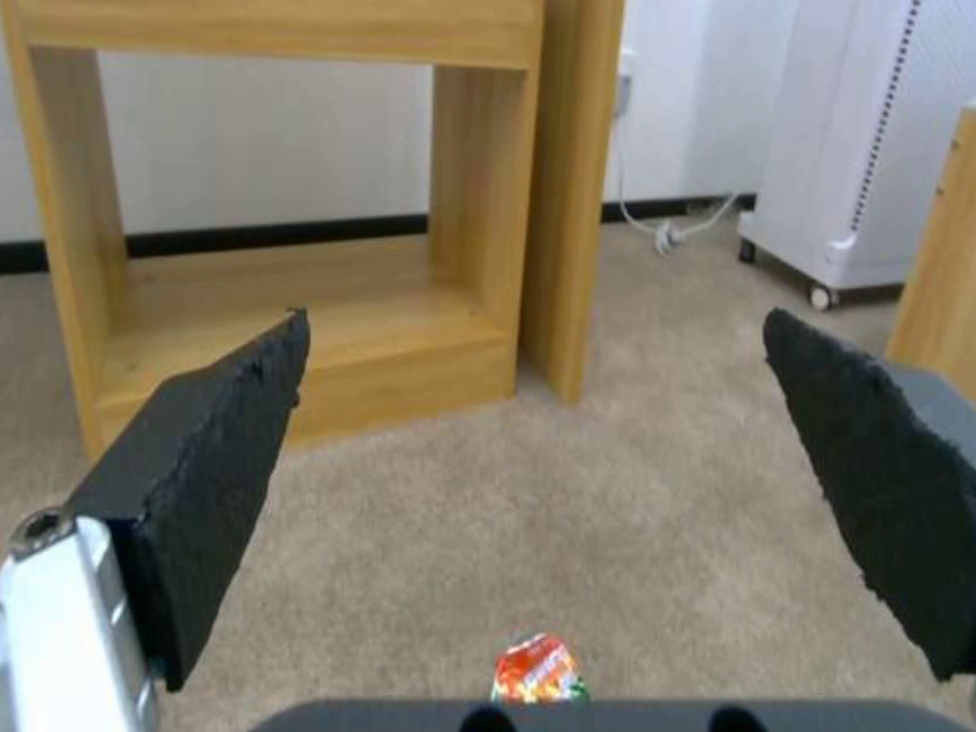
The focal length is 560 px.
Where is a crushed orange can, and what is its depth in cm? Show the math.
Pixel: (538, 671)
Endpoints: (496, 670), (576, 666)
Apparent span = sqrt((576 - 496)^2 + (670 - 666)^2) = 80 px
Actual span ≈ 7.5 cm
Distance = focal length * actual span / apparent span = 560 * 7.5 / 80 = 52.5 cm
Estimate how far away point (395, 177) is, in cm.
141.4
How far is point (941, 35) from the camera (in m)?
1.147
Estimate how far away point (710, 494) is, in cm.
79.2
